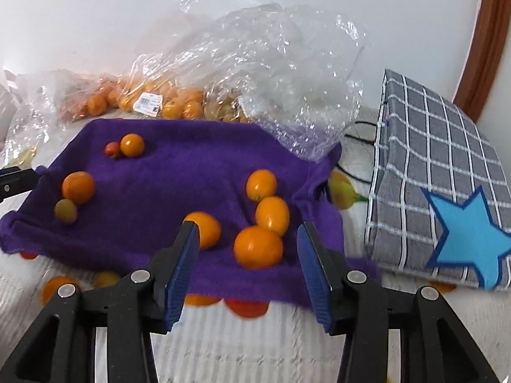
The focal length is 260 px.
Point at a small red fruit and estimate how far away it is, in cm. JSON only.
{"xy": [113, 149], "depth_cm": 31.0}
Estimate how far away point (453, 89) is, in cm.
42.7
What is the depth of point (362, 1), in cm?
35.3
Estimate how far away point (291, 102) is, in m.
0.330
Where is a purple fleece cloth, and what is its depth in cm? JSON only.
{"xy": [176, 179], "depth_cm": 29.3}
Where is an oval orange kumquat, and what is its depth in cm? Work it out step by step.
Location: (272, 215)
Endpoints: (257, 206), (289, 222)
Size in the image = √((289 - 257)² + (222 - 206)²) = 36 px
True size ≈ 3.3 cm
Distance = focal length × true size / size in the image = 260 × 3.3 / 36 = 23.8 cm
